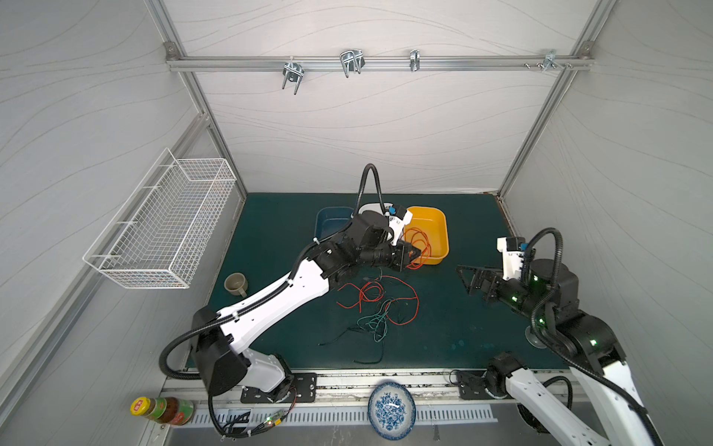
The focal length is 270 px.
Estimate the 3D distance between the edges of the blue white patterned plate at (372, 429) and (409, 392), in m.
0.123
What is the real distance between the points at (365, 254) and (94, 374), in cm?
63.2
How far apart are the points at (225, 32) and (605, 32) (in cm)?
107.5
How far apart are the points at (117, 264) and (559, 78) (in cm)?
131.9
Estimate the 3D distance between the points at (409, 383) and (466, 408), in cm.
15.5
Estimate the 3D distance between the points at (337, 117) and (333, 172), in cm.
26.6
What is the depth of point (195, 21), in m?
0.765
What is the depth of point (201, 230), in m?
0.648
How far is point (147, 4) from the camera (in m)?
0.705
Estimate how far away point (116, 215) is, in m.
0.579
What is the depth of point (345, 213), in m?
1.096
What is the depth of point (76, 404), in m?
0.529
